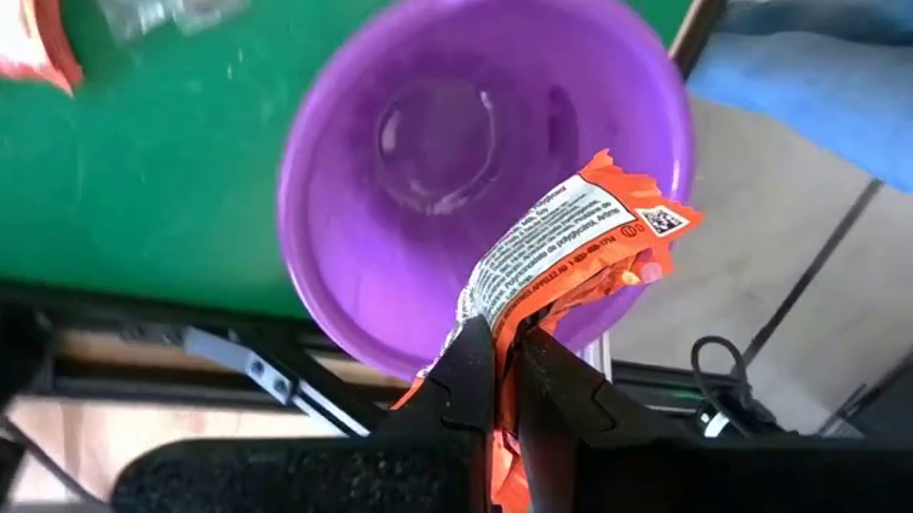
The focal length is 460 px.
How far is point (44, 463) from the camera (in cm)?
31.5
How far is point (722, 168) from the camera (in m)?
1.43
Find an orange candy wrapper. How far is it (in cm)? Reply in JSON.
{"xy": [585, 248], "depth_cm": 9.0}
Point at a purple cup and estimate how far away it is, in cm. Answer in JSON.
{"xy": [471, 99], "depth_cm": 26.5}
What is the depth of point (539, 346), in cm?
8.9
